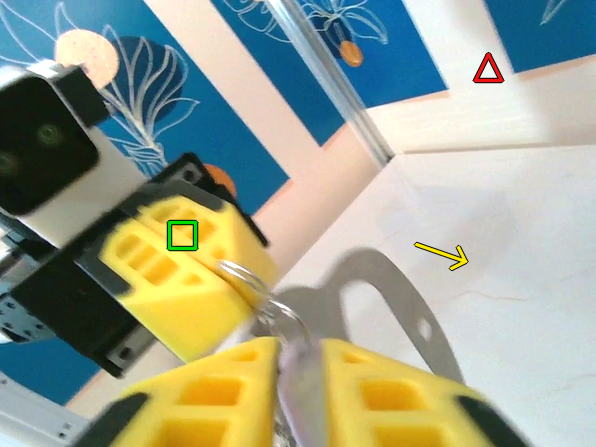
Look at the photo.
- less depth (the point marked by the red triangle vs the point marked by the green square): the point marked by the green square
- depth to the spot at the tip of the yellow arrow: 52 cm
